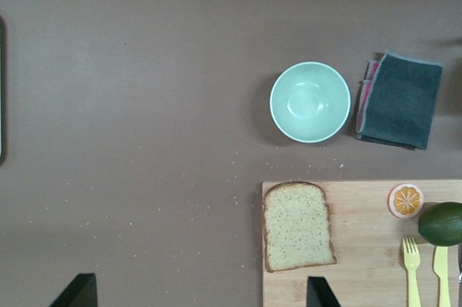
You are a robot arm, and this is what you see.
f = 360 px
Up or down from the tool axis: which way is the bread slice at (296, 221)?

For pointing at the bread slice at (296, 221), the required vertical shift in the tool frame is down.

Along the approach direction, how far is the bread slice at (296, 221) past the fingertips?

That'd be 41.0 centimeters.

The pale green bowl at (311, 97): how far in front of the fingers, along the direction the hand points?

Approximately 41.3 centimeters.

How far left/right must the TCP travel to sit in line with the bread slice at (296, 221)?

12.6 centimeters to the right to line up with the bread slice at (296, 221).

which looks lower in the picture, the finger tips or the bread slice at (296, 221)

The finger tips are lower in the picture.

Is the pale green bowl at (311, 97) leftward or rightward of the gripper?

Right, judging by the image.

